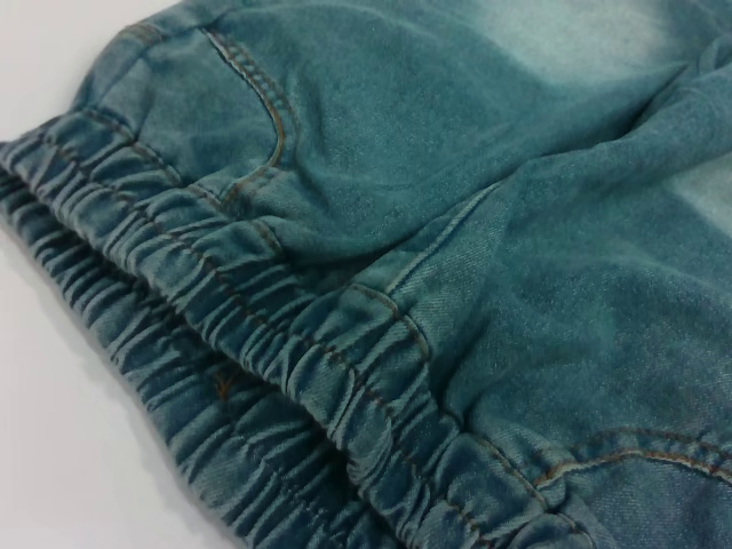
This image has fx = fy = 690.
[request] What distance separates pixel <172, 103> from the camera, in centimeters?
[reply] 25.0 cm.
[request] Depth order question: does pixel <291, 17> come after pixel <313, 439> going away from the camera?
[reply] Yes.
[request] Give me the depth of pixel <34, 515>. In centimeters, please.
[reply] 17.2 cm.
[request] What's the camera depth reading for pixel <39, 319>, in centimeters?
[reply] 20.3 cm.
